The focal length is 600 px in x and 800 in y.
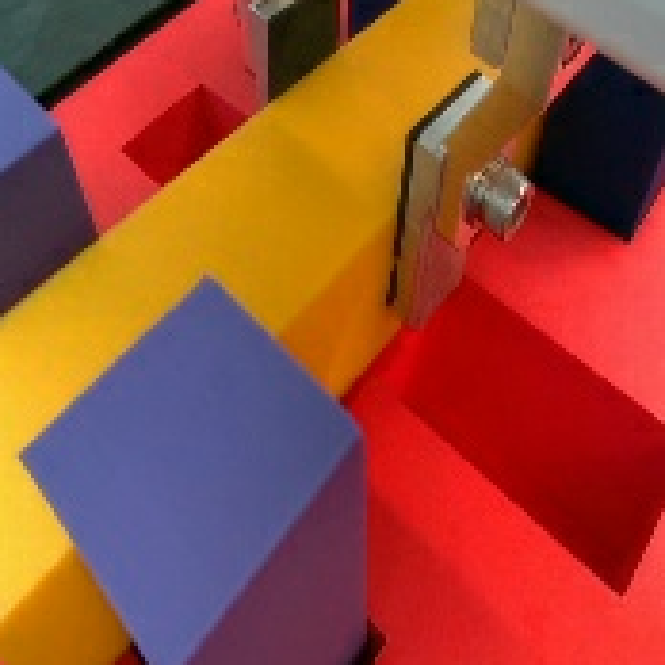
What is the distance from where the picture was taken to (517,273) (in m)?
0.155

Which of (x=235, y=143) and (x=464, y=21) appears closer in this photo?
(x=235, y=143)

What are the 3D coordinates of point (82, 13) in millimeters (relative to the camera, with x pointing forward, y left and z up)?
(296, 125, 120)

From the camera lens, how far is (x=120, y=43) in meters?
0.317

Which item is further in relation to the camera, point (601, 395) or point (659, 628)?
point (601, 395)

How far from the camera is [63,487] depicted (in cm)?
6.7

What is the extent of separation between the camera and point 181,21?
0.723ft

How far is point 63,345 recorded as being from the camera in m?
0.102

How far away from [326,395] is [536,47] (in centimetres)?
5.6

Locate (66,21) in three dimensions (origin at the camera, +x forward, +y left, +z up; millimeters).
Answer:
(292, 131, 116)

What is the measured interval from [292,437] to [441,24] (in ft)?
0.355

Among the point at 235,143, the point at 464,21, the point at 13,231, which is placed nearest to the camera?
the point at 13,231

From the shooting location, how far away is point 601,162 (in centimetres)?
15.3

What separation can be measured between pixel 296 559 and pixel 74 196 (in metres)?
0.071

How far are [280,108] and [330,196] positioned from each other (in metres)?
0.024

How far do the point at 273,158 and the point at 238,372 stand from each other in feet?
0.197

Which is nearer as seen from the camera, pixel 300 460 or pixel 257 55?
pixel 300 460

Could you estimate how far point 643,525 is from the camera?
13.9 centimetres

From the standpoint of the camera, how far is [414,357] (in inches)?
6.63

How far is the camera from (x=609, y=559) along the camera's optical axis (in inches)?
6.39

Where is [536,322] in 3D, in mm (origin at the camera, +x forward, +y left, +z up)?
(147, -50, 2)

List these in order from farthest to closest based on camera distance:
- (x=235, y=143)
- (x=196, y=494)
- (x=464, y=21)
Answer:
(x=464, y=21)
(x=235, y=143)
(x=196, y=494)
